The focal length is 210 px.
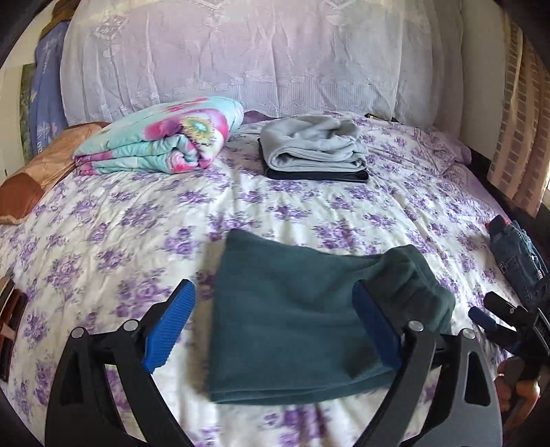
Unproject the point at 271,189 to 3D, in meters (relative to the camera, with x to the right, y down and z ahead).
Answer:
(-0.002, -0.066, 0.385)

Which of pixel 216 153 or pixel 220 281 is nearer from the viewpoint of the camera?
pixel 220 281

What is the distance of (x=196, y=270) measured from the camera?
21.7cm

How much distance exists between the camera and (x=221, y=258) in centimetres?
21.6

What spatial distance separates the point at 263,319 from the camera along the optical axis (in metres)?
0.171

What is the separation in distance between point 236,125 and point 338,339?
0.632 meters

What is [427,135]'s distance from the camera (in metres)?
0.642

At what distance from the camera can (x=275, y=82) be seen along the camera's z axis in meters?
0.631

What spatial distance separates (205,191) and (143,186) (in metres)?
0.140

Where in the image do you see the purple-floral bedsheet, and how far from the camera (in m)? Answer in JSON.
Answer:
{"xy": [103, 241], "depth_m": 0.228}

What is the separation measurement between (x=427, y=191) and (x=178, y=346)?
0.633m

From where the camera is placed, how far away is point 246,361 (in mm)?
139

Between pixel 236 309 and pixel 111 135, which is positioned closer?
pixel 236 309

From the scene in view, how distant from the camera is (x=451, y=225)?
1.120 ft

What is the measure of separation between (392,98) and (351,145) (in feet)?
1.458

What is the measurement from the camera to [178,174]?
0.398 metres

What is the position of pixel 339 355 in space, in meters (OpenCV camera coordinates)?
(0.056, 0.108, 0.147)

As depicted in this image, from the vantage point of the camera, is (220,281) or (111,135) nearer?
(220,281)
